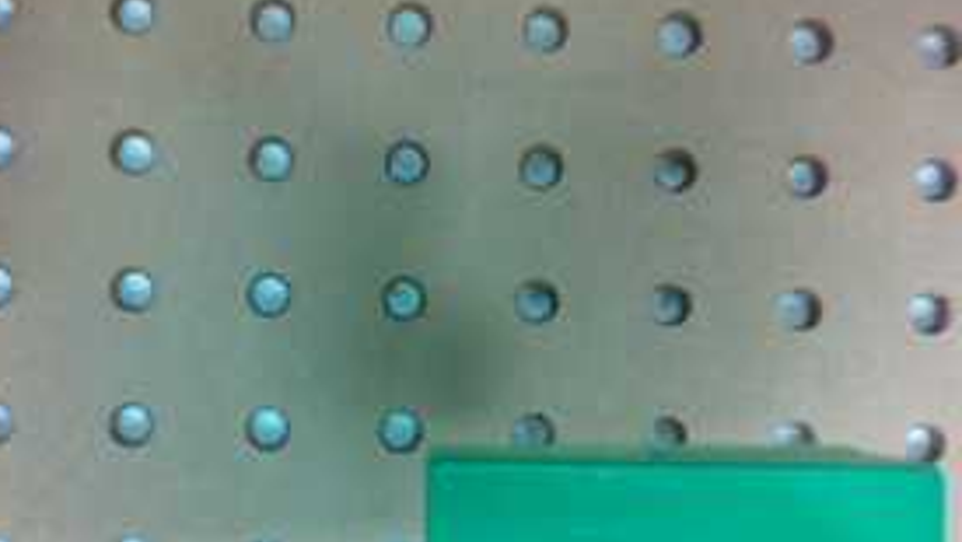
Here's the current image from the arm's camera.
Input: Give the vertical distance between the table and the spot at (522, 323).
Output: 0.0 cm
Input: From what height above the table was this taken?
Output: 20.3 cm
